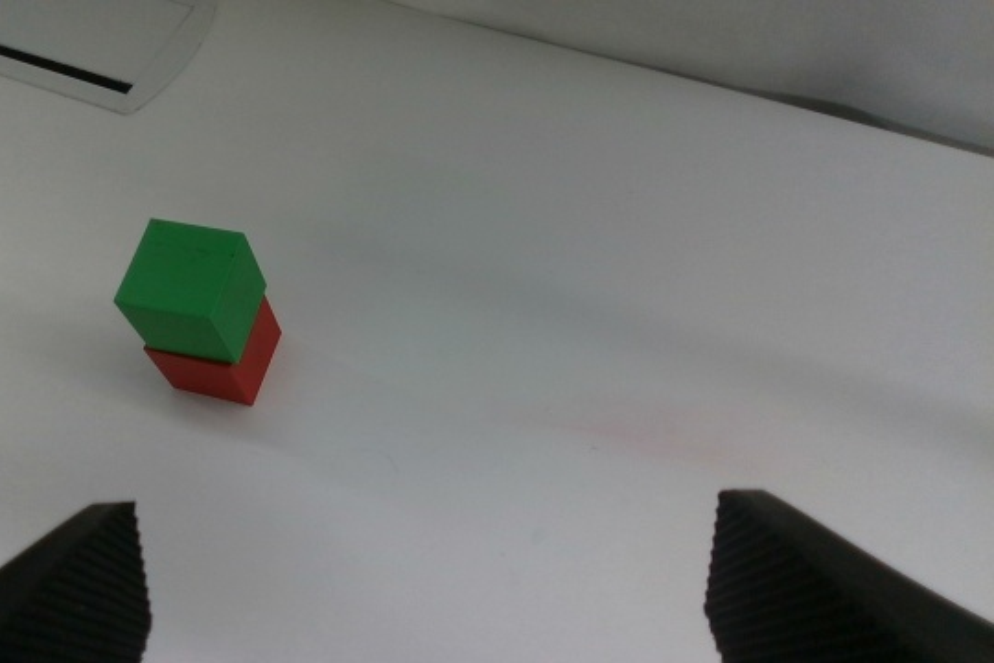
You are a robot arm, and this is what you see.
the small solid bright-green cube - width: 70 mm
